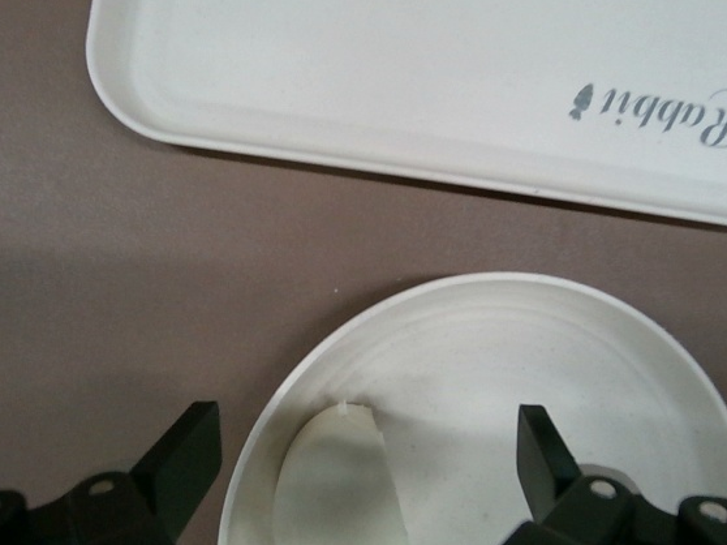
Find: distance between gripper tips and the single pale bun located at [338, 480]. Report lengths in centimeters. Looks like 1.7 cm.
